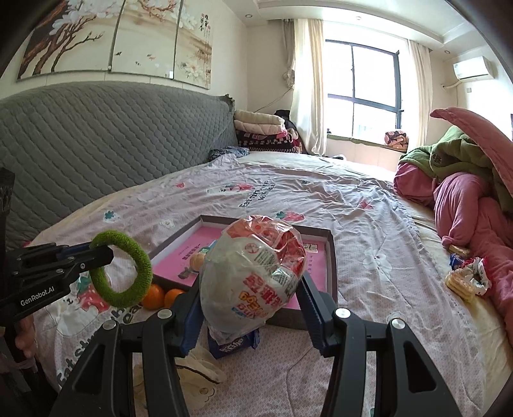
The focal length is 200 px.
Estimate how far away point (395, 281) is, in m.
0.278
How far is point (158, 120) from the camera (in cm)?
91.2
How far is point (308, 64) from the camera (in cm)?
195.6
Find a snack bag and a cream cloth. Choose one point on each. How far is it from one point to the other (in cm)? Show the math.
Snack bag: pixel (253, 276), depth ≈ 8.2 cm
Cream cloth: pixel (199, 369), depth ≈ 12.9 cm
Offset in the image plane ≈ 11.0 cm
Depth offset = 12.9 − 8.2 = 4.7 cm
Total distance = √(offset in the image plane² + depth offset²) = √(11.0² + 4.7²) = 12.0 cm
